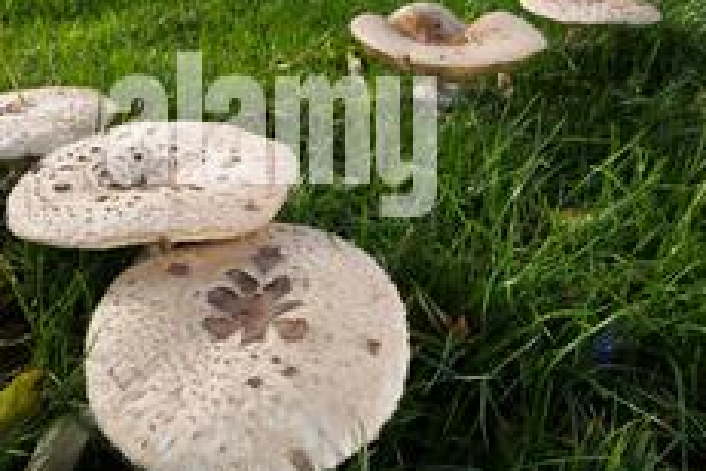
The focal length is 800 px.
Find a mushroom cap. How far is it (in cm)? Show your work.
Location: (249, 359)
Opposite edges: (87, 389), (408, 328)
Apparent span = √((408 - 87)² + (389 - 328)²) = 327 px
Actual span ≈ 16.0 cm
Depth = focal length · actual span / apparent span = 800 · 16.0 / 327 = 39.1 cm
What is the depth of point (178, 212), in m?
0.423
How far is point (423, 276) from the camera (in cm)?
50.9
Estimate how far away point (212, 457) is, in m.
0.352
